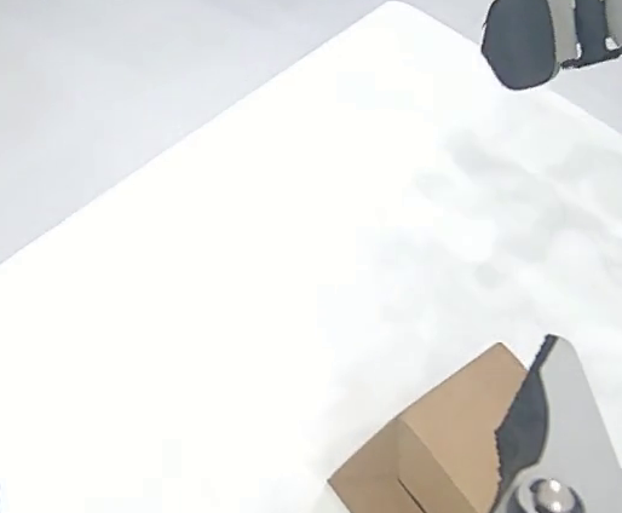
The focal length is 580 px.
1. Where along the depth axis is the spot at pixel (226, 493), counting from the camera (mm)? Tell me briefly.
277 mm, roughly.
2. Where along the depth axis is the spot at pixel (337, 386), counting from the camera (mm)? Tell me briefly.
341 mm, roughly.
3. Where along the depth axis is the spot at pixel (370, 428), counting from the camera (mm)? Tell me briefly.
331 mm, roughly.
